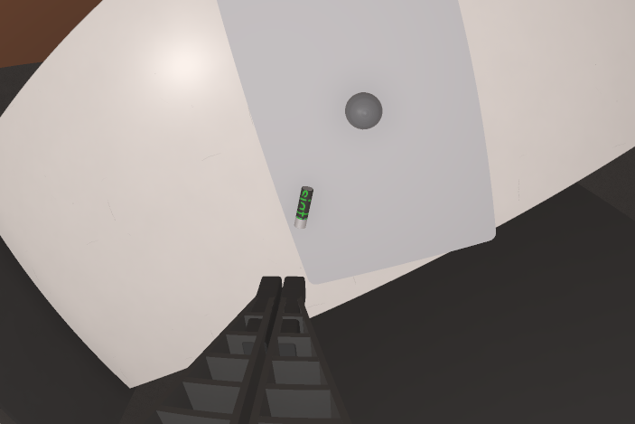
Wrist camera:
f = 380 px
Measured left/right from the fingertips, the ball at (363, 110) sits 46 millimetres to the right.
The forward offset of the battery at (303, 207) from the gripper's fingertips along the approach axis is 293 millimetres.
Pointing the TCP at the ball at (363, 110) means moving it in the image up.
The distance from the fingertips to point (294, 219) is 327 millimetres.
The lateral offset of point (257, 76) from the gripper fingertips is 68 millimetres to the left.
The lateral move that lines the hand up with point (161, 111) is 190 millimetres to the left.
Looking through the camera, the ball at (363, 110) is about 372 millimetres away.
